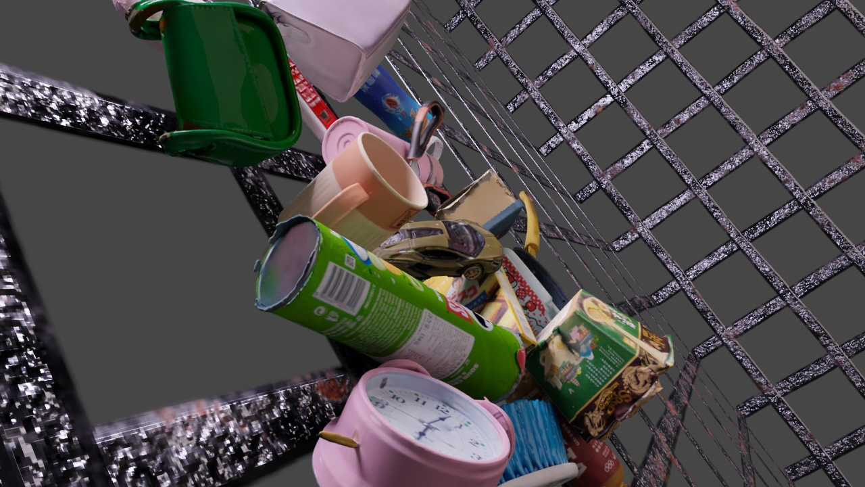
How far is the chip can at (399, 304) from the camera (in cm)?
47.4
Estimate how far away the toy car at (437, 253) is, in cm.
62.0
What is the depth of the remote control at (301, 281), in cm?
49.9
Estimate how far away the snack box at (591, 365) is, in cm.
62.4
